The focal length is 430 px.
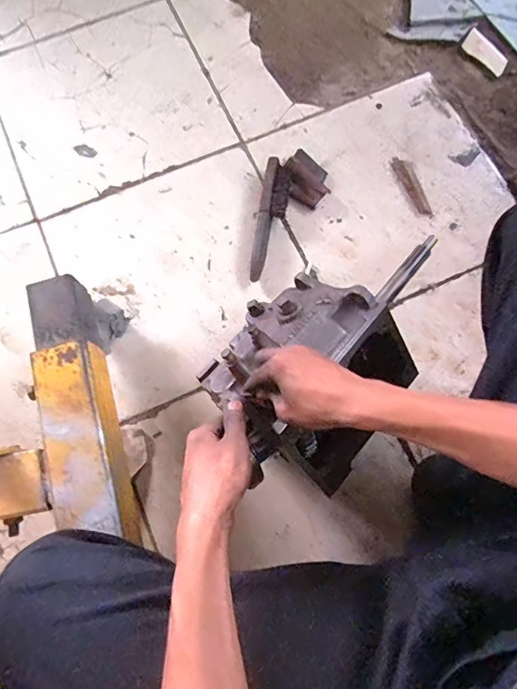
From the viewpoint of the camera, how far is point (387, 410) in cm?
36.4

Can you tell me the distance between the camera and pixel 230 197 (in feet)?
2.59

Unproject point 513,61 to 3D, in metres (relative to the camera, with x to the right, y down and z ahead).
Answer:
(0.492, -0.547, 0.838)

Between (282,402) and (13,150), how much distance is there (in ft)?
2.50

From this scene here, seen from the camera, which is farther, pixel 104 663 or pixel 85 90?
pixel 85 90

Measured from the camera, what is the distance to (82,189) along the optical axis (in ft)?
2.61

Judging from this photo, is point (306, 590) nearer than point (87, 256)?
Yes

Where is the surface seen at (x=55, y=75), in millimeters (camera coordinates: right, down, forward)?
(-400, -531, 857)

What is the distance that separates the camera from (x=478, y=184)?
0.78m

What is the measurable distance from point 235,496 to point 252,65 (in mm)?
844

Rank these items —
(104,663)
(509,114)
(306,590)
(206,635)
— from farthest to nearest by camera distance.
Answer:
1. (509,114)
2. (306,590)
3. (104,663)
4. (206,635)

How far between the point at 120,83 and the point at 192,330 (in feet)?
1.76

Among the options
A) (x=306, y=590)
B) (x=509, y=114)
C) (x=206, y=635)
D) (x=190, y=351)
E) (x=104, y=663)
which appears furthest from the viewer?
(x=509, y=114)

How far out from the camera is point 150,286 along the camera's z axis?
0.74 metres

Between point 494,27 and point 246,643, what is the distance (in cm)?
112.4

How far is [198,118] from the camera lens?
2.734ft

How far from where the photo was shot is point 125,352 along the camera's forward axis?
28.01 inches

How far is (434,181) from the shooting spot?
78.2cm

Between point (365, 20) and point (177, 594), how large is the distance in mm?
1065

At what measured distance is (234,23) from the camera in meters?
0.89

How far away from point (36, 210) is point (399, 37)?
0.79 meters

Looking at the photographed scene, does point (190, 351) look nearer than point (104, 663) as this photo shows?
No

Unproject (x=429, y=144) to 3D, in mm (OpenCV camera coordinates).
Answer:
(318, -373, 807)
